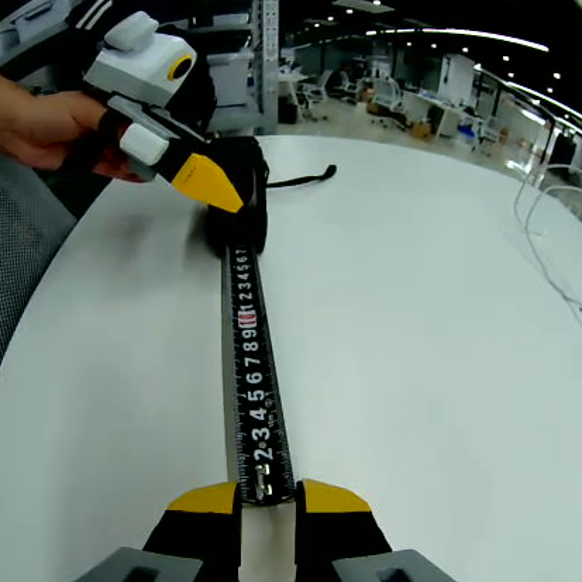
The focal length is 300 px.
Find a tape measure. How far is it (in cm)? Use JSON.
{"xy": [261, 438], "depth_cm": 12.4}
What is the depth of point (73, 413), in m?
0.148
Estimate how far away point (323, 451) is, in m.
0.141
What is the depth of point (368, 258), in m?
0.233
